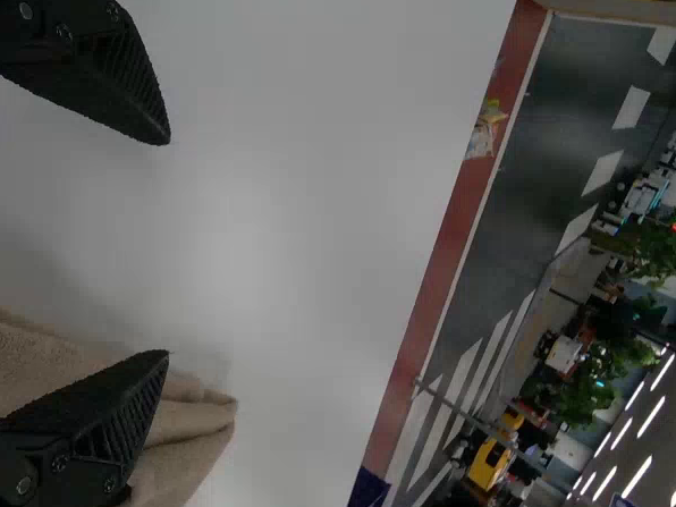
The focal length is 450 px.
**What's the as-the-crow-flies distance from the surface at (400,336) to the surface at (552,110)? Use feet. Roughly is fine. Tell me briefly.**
The surface at (400,336) and the surface at (552,110) are 11 ft apart.

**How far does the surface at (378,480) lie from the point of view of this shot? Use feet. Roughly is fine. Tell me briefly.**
In this image, the depth of the surface at (378,480) is roughly 7 ft.

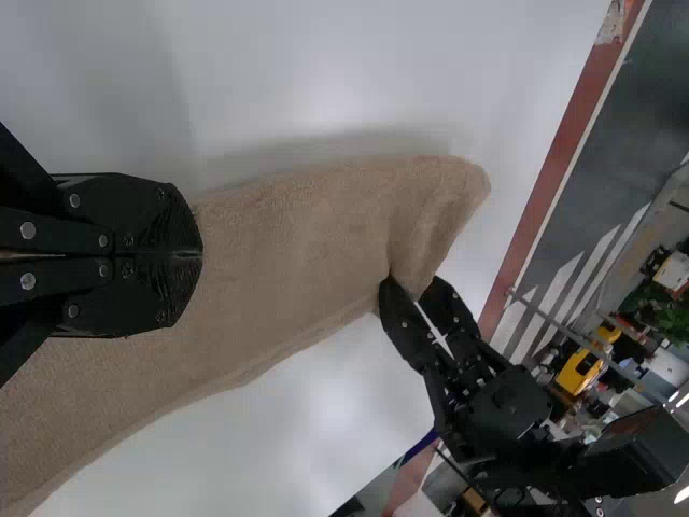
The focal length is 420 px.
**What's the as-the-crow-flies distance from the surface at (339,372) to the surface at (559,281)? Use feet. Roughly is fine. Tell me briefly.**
The surface at (339,372) and the surface at (559,281) are 16 ft apart.

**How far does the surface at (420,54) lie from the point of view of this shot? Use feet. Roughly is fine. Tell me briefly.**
In this image, the depth of the surface at (420,54) is roughly 1 ft.

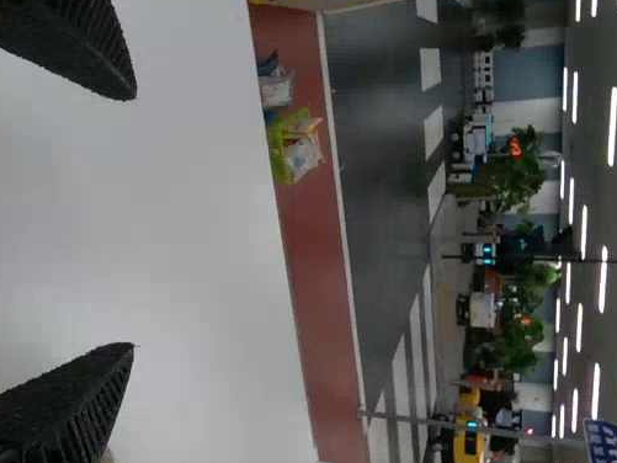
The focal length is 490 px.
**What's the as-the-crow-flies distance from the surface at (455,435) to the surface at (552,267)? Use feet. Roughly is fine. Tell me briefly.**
The surface at (455,435) and the surface at (552,267) are 23 ft apart.

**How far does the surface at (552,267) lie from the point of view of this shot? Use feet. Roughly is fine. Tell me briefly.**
In this image, the depth of the surface at (552,267) is roughly 40 ft.

